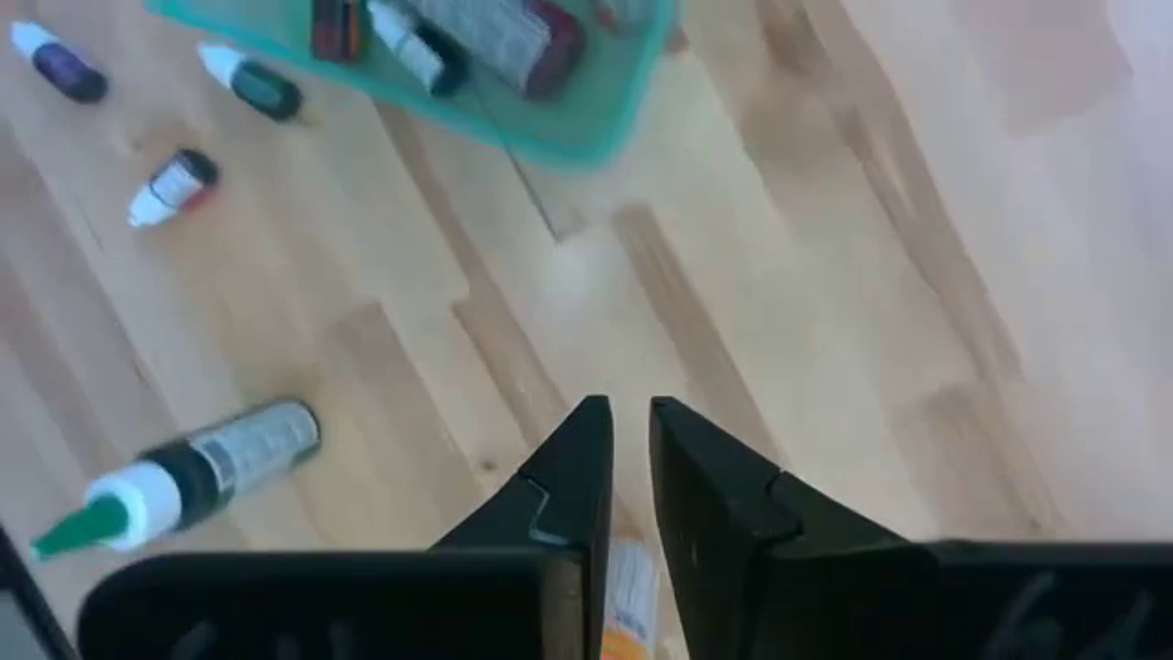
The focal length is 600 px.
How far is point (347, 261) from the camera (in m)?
0.280
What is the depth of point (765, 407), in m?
0.255
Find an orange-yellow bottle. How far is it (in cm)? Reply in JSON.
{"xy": [633, 574], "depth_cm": 26.1}
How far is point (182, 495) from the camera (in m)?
0.216
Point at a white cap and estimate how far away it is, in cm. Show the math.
Position in the image: (140, 484)
Edges: (121, 470), (150, 539)
Size in the image = sqrt((150 - 121)^2 + (539 - 470)^2) = 75 px
Real size ≈ 2.6 cm
Depth = focal length * real size / size in the image = 600 * 2.6 / 75 = 20.8 cm
